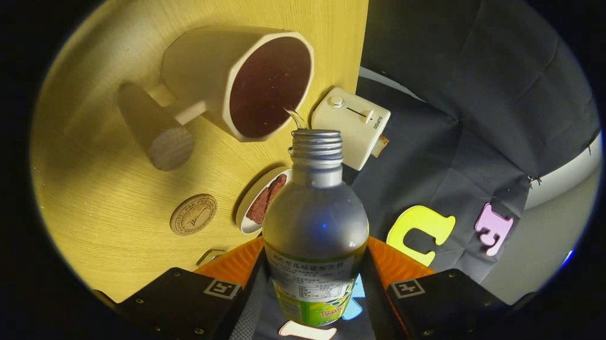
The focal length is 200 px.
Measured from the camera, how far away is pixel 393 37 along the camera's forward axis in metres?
0.504

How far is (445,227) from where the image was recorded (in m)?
0.672

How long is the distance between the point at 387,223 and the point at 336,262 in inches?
28.29

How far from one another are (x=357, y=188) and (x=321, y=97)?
1.556 ft

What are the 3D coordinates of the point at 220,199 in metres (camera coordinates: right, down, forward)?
(-0.133, 0.056, 0.292)

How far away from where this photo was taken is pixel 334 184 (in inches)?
3.95

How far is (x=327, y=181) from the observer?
0.320ft

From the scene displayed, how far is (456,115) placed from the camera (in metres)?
0.671

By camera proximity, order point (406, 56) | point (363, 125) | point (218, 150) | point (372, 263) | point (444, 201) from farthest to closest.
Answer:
point (444, 201) → point (406, 56) → point (363, 125) → point (218, 150) → point (372, 263)

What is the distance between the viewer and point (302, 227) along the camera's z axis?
0.299 ft

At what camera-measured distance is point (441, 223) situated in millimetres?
678

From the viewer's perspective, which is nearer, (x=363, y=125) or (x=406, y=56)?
(x=363, y=125)

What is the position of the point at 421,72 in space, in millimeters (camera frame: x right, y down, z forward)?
(464, -445, 581)

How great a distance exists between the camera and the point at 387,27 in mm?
472

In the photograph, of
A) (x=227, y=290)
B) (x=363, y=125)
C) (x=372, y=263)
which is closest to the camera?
(x=227, y=290)

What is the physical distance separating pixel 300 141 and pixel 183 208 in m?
0.210

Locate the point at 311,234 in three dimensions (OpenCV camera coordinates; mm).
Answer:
(4, 36, 90)

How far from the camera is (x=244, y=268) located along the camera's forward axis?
0.097 meters

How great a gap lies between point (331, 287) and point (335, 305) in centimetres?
3.4

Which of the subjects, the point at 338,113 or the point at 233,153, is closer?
the point at 233,153

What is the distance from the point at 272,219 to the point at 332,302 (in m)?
0.082

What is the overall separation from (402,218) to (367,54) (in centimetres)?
80.2
